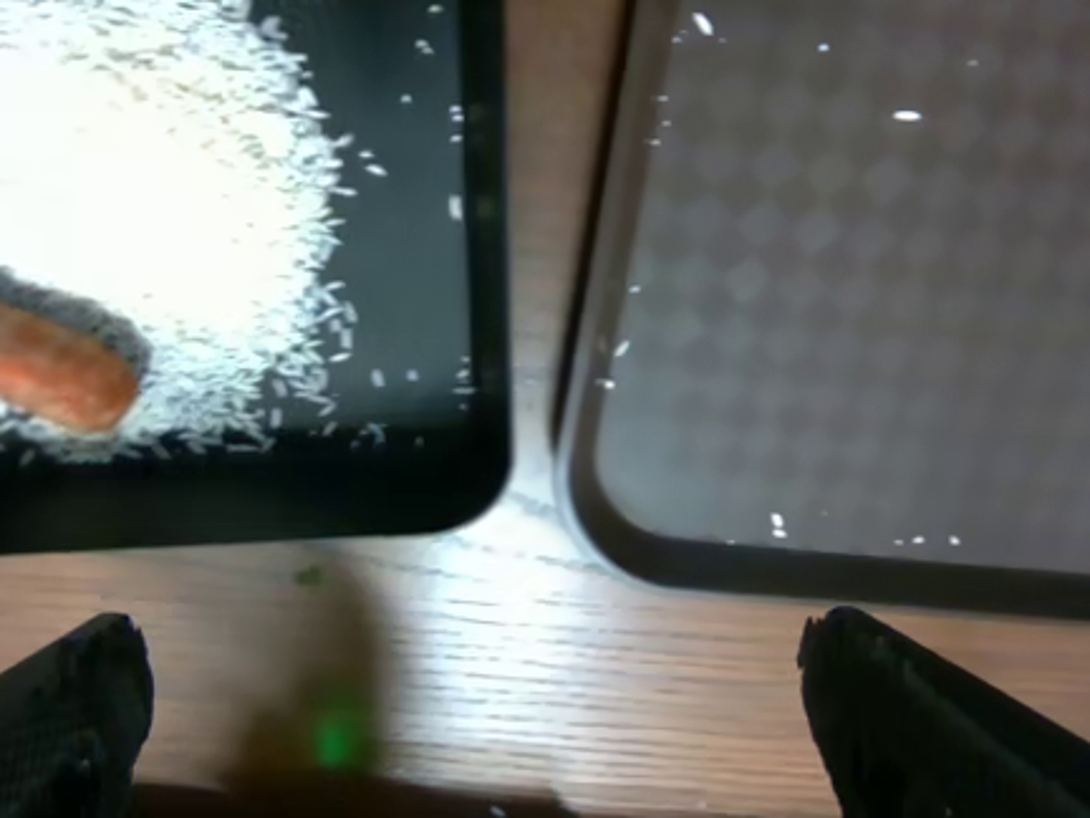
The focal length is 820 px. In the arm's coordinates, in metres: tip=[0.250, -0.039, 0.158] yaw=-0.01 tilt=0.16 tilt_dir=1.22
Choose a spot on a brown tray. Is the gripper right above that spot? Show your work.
Brown tray: at (919, 289)
Where the gripper would land: (439, 310)
Gap right in the picture ≈ 0.152 m
Gap up in the picture ≈ 0.007 m
Picture right, in the arm's axes = (cos(yaw), sin(yaw)) = (cos(-0.01), sin(-0.01)) = (1.000, -0.010)
Picture up, in the arm's axes = (-sin(yaw), cos(yaw)) = (0.010, 1.000)
Move = gap right × picture right + gap up × picture up = 0.152 × (1.000, -0.010) + 0.007 × (0.010, 1.000) = (0.152, 0.005) m
Target = tip + move = (0.250, -0.039) + (0.152, 0.005) = (0.402, -0.034) m
Distance to move = √(0.152² + 0.005²) = 0.152 m
Lined up (within 0.02 m)? 0.152 ≥ 0.02, so no
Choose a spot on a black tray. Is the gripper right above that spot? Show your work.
Black tray: at (162, 503)
Where the gripper would land: (439, 310)
Gap right in the picture ≈ -0.086 m
Gap up in the picture ≈ -0.058 m
Picture right, in the arm's axes = (cos(yaw), sin(yaw)) = (cos(-0.01), sin(-0.01)) = (1.000, -0.010)
Picture up, in the arm's axes = (-sin(yaw), cos(yaw)) = (0.010, 1.000)
Move = gap right × picture right + gap up × picture up = -0.086 × (1.000, -0.010) + (-0.058) × (0.010, 1.000) = (-0.087, -0.057) m
Target = tip + move = (0.250, -0.039) + (-0.087, -0.057) = (0.163, -0.096) m
Distance to move = √((-0.087)² + (-0.057)²) = 0.104 m
Lined up (within 0.02 m)? 0.104 ≥ 0.02, so no
